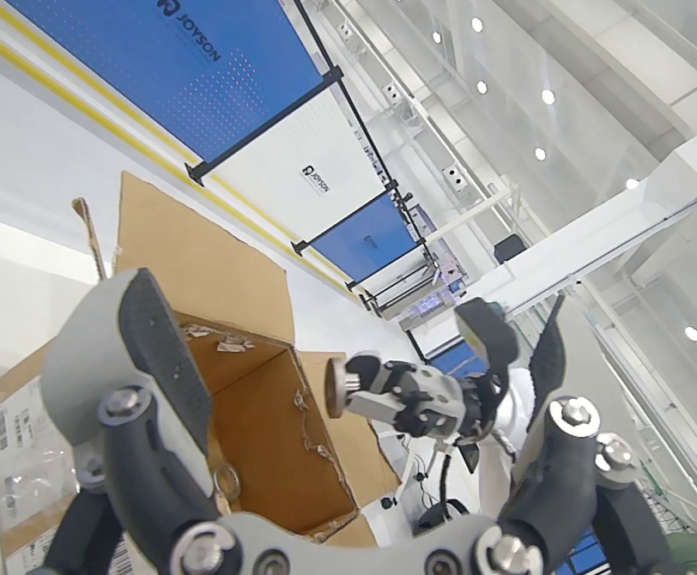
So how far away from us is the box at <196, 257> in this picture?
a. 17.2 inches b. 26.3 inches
a

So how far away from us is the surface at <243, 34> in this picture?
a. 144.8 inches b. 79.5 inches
b

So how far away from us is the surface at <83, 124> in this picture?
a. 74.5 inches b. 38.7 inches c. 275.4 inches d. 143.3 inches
a

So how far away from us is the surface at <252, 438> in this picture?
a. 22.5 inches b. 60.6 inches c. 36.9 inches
a

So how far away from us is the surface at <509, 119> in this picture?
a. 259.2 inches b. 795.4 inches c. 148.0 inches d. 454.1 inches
a

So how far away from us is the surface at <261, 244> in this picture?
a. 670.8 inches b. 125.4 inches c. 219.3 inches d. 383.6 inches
b

